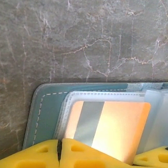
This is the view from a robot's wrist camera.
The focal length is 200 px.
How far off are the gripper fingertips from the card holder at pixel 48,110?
2.2 cm
